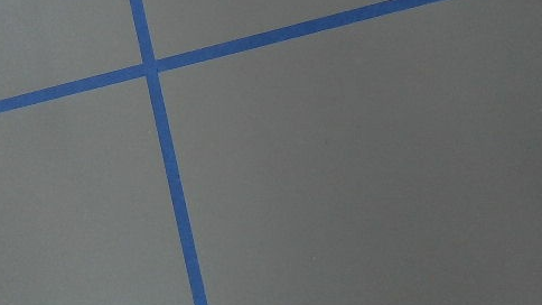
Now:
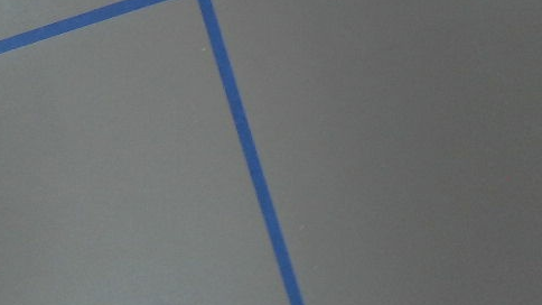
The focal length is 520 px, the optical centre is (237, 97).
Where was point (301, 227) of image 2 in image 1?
out of view
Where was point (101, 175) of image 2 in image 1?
[42, 249]
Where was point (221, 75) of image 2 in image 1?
[164, 157]
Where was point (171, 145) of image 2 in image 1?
[112, 223]
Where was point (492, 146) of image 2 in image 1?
[423, 244]
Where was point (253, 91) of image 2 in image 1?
[195, 175]
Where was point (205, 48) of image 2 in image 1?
[151, 130]
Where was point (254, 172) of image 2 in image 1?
[191, 255]
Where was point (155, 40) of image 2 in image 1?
[104, 120]
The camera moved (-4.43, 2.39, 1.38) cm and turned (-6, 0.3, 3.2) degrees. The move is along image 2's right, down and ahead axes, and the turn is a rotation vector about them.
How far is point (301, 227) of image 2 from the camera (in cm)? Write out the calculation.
In image 1: out of view, so can't triangulate
Depth by eye ≈ 38.9 cm
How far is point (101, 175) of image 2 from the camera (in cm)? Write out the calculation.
In image 1: (42, 249)
Lens distortion: small
Without the rotation = (42, 249) rotated by (6, -0.3, -3.2) degrees = (51, 202)
Shift in x = 51 − 101 = -50 px
Pixels from centre = 51 − 237 = -186 px
Depth = (focal length × move right − pixels from centre × move ahead) / shift = (520 × (-4.43) − (-186) × 1.38) / (-50) = (-2303.6 − (-256.68)) / (-50) = -2046.92 / (-50) = 40.9 cm
